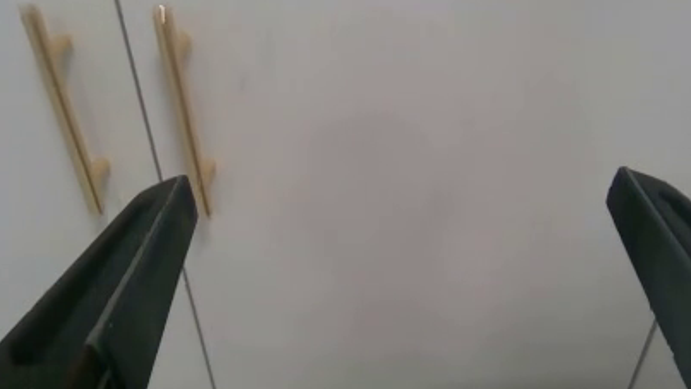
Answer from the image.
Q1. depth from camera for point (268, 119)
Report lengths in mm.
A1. approx. 382mm

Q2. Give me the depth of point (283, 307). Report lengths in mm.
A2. approx. 484mm

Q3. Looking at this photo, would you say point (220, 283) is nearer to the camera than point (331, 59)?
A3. no

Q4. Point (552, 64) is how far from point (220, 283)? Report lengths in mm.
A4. approx. 310mm

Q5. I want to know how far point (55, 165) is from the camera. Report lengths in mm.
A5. approx. 414mm

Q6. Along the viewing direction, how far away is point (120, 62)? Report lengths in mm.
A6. approx. 365mm

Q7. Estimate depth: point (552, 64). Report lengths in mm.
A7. approx. 346mm

